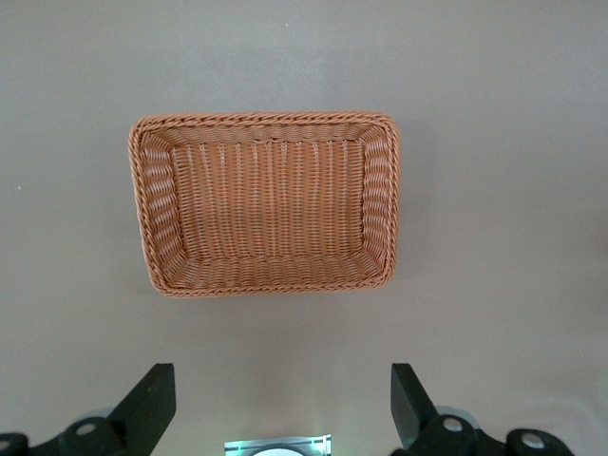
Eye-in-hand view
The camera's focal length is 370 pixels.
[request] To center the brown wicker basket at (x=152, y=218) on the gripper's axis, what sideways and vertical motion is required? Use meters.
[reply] Go 0.195 meters left and 0.052 meters up.
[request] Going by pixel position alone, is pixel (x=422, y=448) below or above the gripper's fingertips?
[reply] Pixel (x=422, y=448) appears below the gripper's fingertips in the picture.
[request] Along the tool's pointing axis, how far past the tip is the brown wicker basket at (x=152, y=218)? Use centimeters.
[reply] 32.8 centimeters or so.
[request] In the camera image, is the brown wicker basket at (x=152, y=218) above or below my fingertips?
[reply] The brown wicker basket at (x=152, y=218) appears above the fingertips in the camera image.
